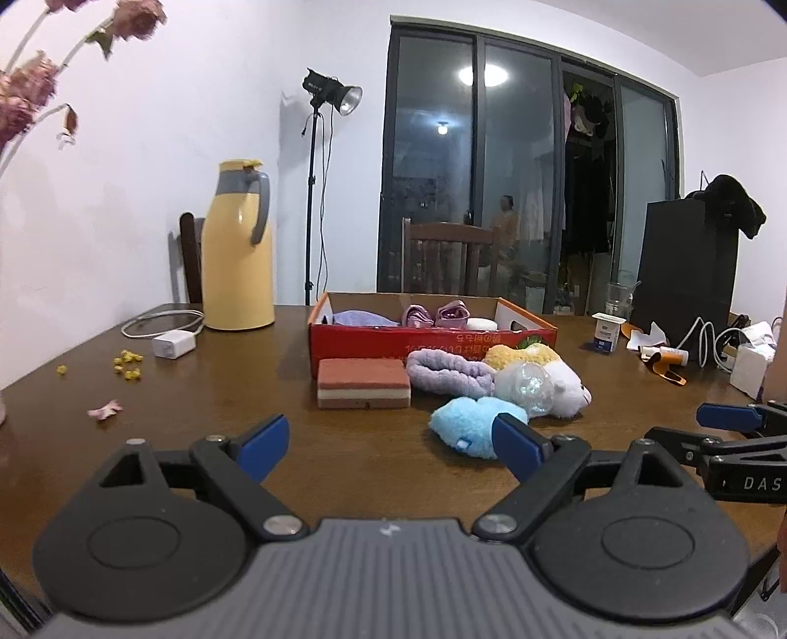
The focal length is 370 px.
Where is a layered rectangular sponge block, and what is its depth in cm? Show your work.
Location: (345, 382)
Endpoints: (317, 383), (409, 383)
Apparent size = 409 − 317 = 92 px
True size ≈ 9.7 cm
Depth = focal length × true size ÷ apparent size = 370 × 9.7 ÷ 92 = 39.0 cm
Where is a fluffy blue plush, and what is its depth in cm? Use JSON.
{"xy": [463, 422], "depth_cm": 31.0}
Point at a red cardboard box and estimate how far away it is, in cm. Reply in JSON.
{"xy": [329, 340], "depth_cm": 44.1}
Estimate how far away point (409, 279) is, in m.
1.501
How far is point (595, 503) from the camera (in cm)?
6.0
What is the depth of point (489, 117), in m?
2.059
